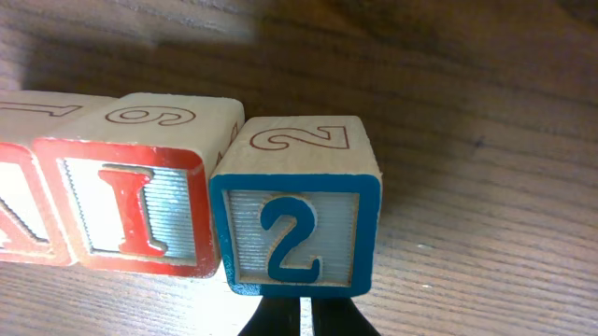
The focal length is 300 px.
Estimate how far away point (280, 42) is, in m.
0.069
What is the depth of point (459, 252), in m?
0.093
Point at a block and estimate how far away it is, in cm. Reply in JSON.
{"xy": [295, 182], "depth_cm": 5.2}
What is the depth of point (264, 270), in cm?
6.1
